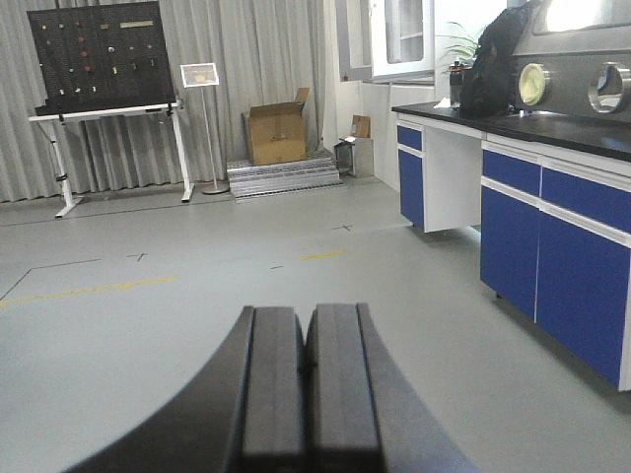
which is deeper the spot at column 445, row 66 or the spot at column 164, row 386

the spot at column 445, row 66

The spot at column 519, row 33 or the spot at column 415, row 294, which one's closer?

the spot at column 519, row 33

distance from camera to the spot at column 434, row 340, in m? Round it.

1.8m

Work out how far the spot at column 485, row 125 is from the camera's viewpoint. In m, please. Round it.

1.9m

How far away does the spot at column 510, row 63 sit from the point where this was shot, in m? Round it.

1.9m

